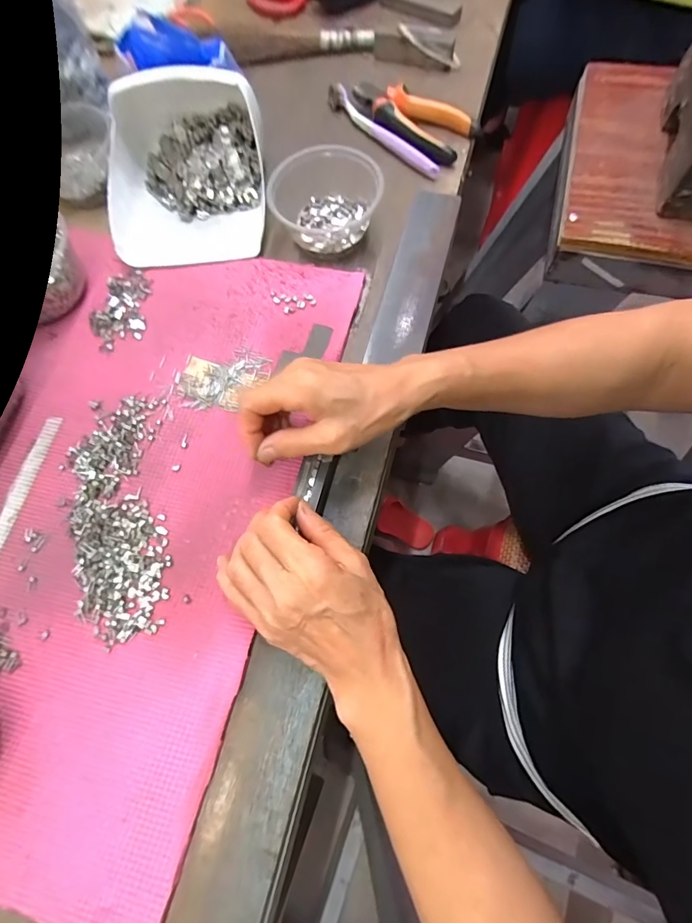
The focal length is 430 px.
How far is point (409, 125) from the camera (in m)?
0.462
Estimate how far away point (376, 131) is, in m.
0.464
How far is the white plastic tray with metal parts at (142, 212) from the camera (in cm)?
42.3
